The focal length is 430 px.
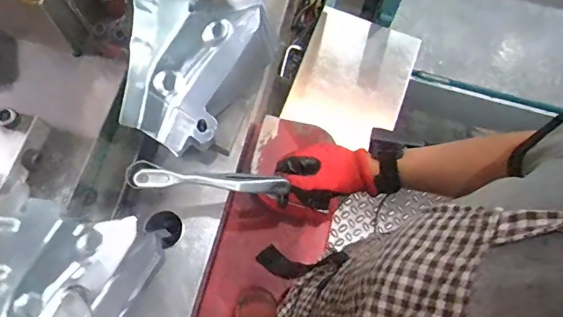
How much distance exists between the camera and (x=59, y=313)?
0.447m

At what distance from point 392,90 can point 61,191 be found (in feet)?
2.269

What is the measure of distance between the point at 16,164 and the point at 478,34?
4.177ft

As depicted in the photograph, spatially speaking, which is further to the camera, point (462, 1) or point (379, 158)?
point (462, 1)

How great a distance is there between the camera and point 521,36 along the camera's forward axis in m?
1.269

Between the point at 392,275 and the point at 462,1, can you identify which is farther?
the point at 462,1

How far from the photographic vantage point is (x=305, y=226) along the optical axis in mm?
638

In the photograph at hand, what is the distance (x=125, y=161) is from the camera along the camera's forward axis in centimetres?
59.8

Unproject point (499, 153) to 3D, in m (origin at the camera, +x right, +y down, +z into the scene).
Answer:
(0.230, -0.006, 0.450)

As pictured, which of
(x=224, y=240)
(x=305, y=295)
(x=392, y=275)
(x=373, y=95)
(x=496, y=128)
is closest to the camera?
(x=392, y=275)

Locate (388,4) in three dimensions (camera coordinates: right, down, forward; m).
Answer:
(0.238, -0.341, 0.945)

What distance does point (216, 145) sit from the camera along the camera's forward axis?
593 mm

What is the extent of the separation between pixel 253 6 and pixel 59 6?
23.7 centimetres

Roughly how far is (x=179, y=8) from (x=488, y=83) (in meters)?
0.896

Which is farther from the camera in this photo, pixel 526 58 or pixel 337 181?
pixel 526 58

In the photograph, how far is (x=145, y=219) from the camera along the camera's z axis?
0.566 metres

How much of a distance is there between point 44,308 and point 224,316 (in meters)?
0.231

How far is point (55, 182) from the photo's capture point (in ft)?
1.768

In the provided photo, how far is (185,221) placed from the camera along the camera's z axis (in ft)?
1.902

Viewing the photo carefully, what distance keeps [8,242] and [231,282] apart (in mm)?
284

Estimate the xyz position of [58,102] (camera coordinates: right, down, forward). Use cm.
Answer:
(-30.3, -7.5, 57.7)

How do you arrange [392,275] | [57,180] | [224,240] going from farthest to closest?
[224,240]
[57,180]
[392,275]

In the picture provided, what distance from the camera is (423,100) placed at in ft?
3.835
